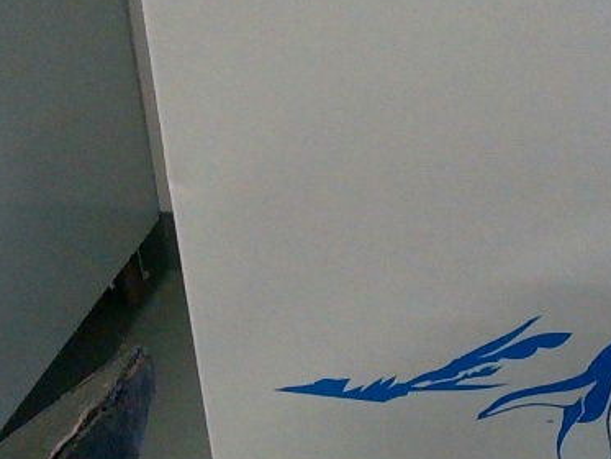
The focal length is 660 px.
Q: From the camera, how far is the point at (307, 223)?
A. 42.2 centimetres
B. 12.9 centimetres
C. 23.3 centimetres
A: C.
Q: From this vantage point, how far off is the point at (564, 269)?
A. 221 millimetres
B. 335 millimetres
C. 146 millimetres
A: A.
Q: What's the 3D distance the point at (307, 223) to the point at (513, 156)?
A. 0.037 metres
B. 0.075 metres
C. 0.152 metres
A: B.
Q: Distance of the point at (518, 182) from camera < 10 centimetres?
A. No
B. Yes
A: A.
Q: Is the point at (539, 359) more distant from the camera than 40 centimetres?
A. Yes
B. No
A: B.
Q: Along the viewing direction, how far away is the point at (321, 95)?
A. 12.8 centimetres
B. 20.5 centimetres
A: B.
